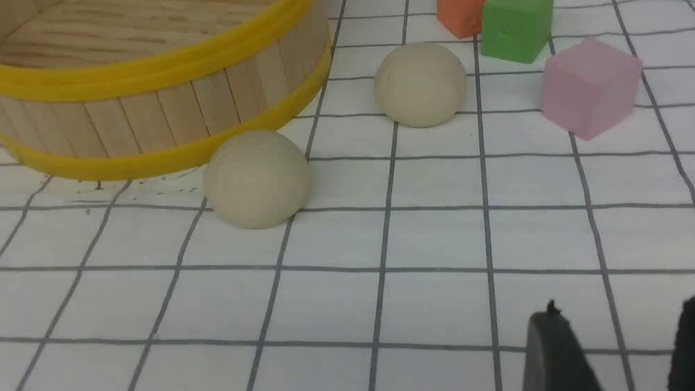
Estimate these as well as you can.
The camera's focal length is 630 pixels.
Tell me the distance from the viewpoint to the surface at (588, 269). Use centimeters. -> 26.3 centimeters
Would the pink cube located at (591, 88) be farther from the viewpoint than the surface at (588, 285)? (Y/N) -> Y
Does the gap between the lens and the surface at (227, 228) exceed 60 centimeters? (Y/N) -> N
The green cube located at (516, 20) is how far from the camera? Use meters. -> 0.378 meters
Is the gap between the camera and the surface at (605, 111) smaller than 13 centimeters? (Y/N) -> N
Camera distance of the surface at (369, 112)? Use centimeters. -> 37.8 centimeters
